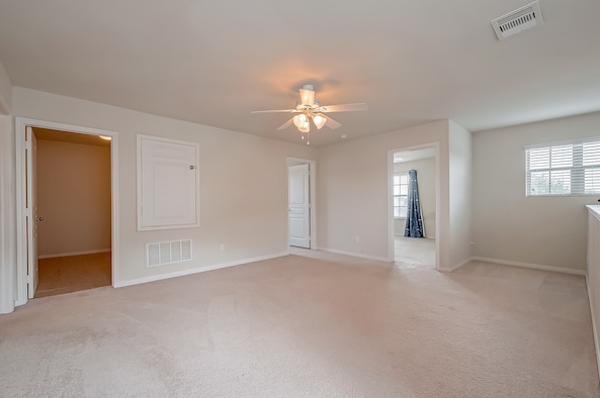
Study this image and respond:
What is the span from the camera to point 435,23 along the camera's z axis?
2023mm

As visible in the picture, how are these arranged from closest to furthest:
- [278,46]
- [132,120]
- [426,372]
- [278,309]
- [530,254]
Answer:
[426,372] < [278,46] < [278,309] < [132,120] < [530,254]

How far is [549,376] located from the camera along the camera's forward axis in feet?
5.83

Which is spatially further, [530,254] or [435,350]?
[530,254]

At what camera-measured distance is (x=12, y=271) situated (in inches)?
117

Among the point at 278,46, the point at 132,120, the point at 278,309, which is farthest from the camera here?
the point at 132,120

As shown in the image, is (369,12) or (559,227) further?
(559,227)

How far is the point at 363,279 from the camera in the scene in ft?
13.1

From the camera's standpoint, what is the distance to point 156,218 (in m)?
4.04

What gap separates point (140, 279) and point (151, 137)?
6.78 feet

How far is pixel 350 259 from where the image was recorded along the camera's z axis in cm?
538

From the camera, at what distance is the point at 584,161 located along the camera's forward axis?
430 centimetres

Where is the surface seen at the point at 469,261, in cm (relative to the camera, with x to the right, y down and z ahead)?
(324, 119, 520)

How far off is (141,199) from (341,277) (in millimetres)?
3159

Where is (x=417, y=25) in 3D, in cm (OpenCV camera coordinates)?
(86, -128, 204)

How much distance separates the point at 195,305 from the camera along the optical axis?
2.97 metres

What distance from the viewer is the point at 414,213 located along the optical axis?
8.41 metres

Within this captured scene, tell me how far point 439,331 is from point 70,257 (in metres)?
7.06

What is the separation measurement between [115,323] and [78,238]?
192 inches

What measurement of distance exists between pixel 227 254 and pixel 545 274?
5.18 m

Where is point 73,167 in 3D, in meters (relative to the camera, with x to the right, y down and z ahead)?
(-5.04, -0.71, 5.98)

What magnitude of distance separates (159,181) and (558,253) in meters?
6.44

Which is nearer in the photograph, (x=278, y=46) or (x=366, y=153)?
(x=278, y=46)
